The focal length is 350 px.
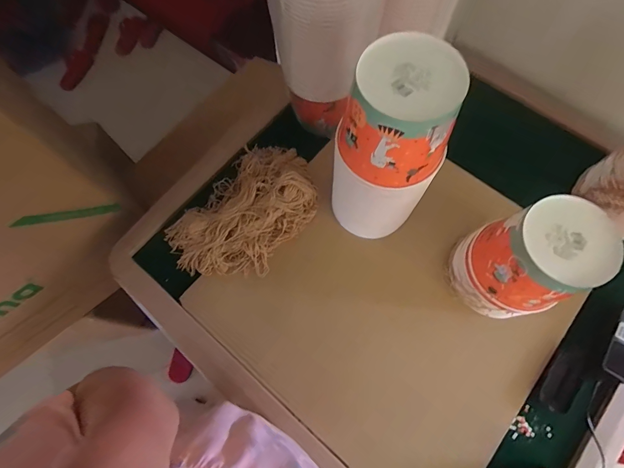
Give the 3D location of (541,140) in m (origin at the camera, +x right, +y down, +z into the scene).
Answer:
(0.504, -0.206, 0.767)

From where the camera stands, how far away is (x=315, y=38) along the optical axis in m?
0.544

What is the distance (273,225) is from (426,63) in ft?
1.315

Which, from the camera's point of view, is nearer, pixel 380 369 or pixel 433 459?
pixel 433 459

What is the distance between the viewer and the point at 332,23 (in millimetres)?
512

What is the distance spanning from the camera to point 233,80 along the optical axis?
4.037 ft

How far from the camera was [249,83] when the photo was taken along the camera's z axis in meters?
1.210

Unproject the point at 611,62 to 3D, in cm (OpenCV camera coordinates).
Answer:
(58.7, -33.6, 68.6)

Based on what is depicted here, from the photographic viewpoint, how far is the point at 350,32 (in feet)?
1.694

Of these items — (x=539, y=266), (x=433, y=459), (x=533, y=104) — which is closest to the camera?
(x=539, y=266)

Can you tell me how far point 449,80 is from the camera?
402 millimetres

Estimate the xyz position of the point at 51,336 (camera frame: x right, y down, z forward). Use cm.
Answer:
(-69.8, 27.5, 93.5)

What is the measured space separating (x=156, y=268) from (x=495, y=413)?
702mm

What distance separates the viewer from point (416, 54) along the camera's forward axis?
40.8cm

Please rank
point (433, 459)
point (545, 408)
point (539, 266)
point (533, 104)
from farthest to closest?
1. point (533, 104)
2. point (433, 459)
3. point (545, 408)
4. point (539, 266)

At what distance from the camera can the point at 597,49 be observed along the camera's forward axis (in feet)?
2.254

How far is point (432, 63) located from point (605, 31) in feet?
1.760

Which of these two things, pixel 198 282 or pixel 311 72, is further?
pixel 198 282

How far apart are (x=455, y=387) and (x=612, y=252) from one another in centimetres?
37.7

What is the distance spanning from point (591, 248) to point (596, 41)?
0.482 metres

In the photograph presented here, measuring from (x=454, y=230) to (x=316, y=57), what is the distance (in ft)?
1.676

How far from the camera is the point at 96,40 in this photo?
181.0 cm

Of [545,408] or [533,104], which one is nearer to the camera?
[545,408]
